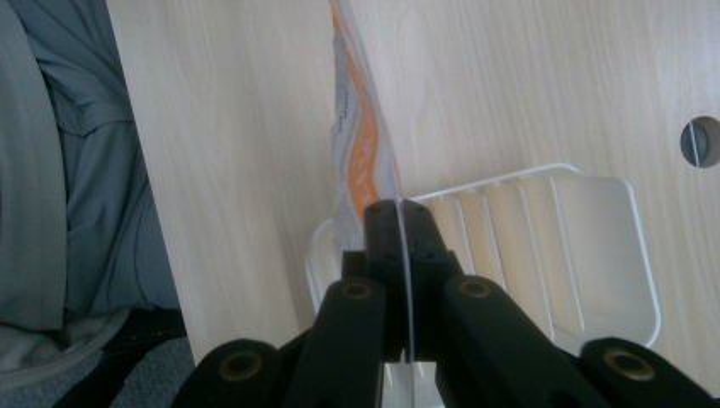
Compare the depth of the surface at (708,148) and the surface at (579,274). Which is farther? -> surface at (708,148)
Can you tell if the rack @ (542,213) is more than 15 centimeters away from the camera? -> Yes
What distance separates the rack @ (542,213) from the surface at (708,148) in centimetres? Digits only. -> 22.3
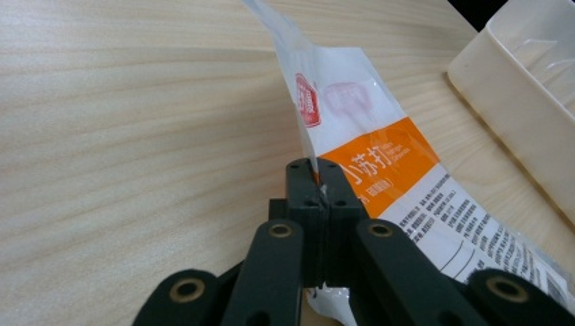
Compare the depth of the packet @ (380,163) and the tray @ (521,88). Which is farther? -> tray
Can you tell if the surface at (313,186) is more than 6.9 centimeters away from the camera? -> Yes
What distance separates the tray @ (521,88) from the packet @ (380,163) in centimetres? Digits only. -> 16.2
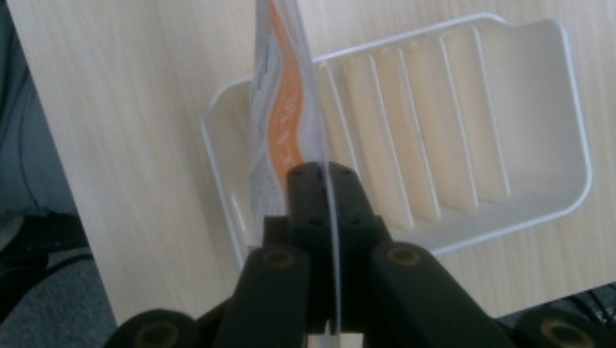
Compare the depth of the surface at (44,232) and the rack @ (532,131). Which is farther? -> surface at (44,232)
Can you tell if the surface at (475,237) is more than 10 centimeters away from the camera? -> Yes
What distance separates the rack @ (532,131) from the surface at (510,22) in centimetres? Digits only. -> 11.2
